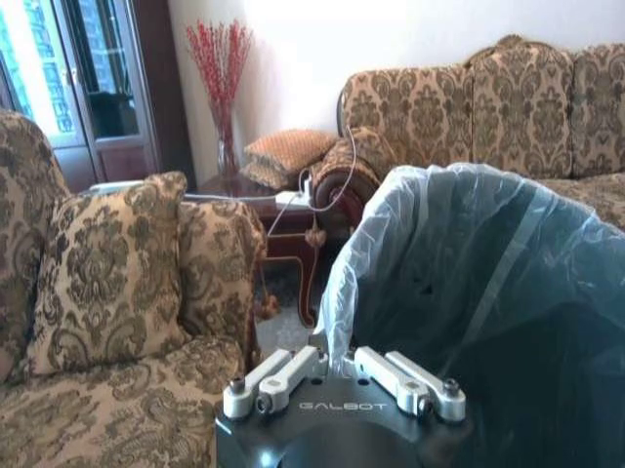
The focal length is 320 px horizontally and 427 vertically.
Operator: Pixel <570, 222> closer than pixel <407, 41>?
Robot: Yes.
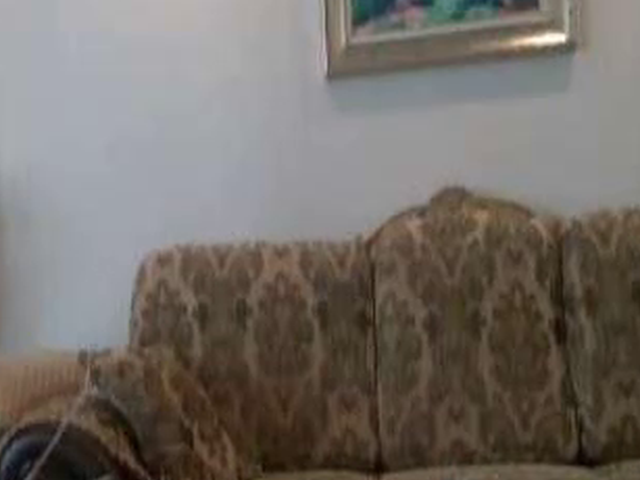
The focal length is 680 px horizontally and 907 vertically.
Operator: Pixel <349, 334> closer than pixel <57, 332>?
Robot: Yes.
